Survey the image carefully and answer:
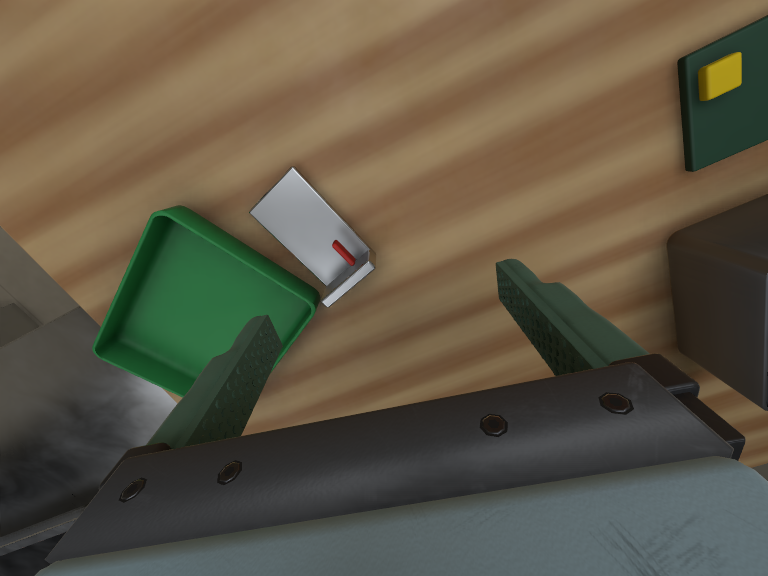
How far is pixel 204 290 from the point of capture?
0.262 meters

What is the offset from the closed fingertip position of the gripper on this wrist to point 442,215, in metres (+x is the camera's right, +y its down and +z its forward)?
(0.046, -0.065, 0.089)

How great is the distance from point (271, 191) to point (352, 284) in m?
0.090

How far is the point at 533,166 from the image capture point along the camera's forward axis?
0.748 ft

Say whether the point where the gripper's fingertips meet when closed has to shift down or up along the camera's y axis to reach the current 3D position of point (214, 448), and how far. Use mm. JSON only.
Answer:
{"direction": "down", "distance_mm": 25}

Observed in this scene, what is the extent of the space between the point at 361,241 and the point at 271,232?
0.227 ft

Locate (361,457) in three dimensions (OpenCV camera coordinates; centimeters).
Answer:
(-0.4, 3.0, 5.6)

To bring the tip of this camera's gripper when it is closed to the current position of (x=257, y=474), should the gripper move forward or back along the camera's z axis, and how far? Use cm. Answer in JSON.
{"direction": "back", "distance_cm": 9.4}

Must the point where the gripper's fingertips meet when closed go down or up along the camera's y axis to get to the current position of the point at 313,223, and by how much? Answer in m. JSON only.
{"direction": "up", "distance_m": 0.058}

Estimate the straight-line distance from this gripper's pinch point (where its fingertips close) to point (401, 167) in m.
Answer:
0.123

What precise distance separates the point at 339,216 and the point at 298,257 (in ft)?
0.154

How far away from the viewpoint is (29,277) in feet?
4.066

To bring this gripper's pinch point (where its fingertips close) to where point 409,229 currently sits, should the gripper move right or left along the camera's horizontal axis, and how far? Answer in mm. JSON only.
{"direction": "right", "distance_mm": 21}

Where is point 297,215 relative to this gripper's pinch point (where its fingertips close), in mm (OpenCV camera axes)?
(-64, -63, 82)

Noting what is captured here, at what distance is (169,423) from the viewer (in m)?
0.097

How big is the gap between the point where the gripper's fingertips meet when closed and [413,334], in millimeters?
140

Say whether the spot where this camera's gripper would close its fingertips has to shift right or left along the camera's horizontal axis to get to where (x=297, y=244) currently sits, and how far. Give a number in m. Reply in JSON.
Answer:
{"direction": "left", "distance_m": 0.067}

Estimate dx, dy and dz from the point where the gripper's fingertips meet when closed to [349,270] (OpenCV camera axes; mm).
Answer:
(-26, -22, 85)

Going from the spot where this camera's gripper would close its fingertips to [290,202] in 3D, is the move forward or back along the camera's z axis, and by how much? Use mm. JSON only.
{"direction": "forward", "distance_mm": 78}

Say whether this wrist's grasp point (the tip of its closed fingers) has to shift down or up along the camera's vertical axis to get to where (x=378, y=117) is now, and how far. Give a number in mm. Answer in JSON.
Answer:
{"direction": "up", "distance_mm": 126}
